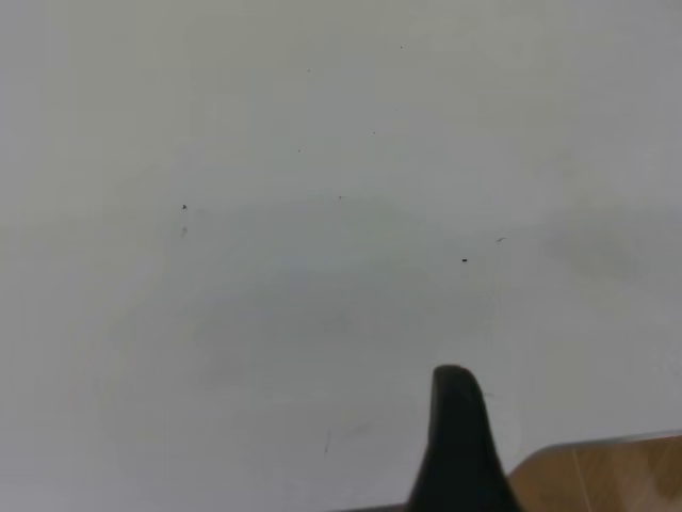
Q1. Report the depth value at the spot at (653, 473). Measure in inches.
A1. 16.0 in

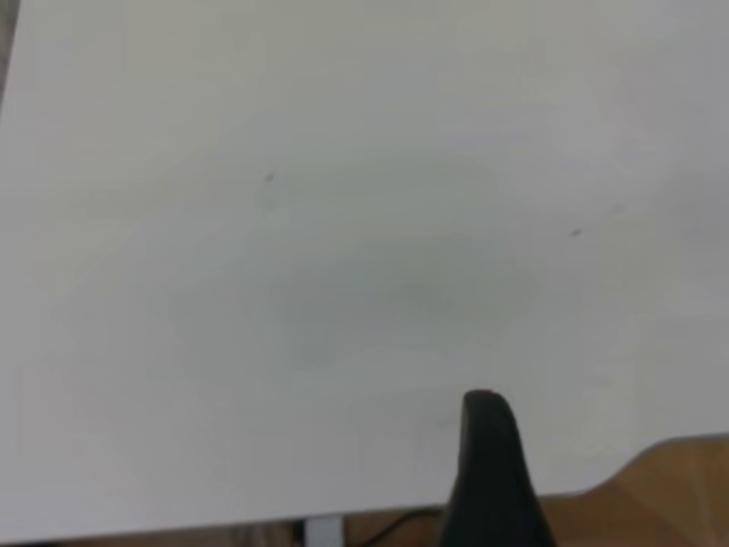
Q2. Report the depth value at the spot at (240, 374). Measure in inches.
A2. 17.4 in

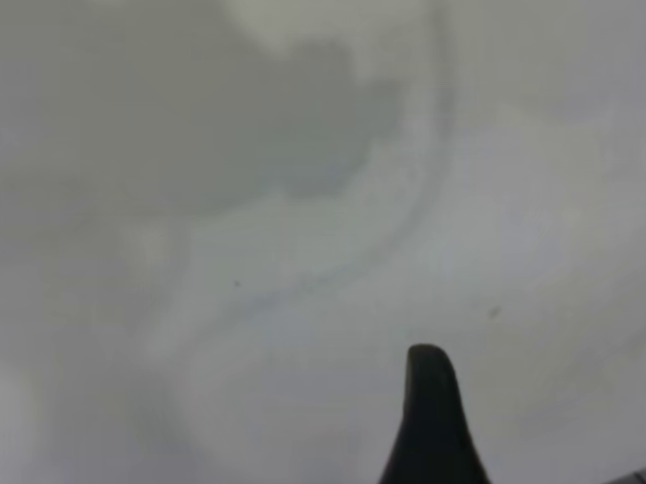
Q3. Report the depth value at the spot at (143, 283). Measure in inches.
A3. 9.7 in

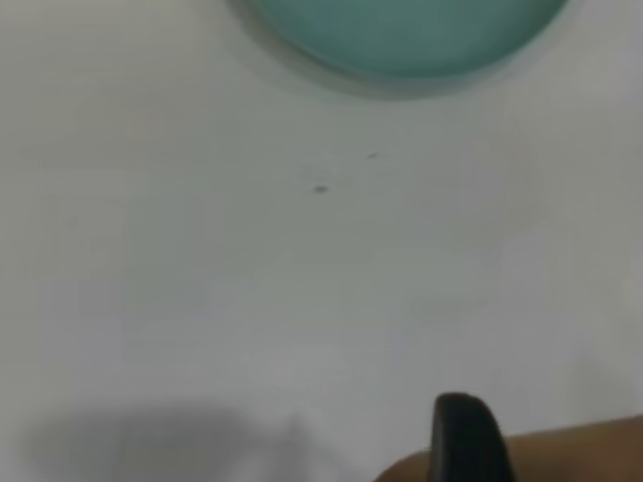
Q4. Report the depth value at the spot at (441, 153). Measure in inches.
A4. 16.7 in

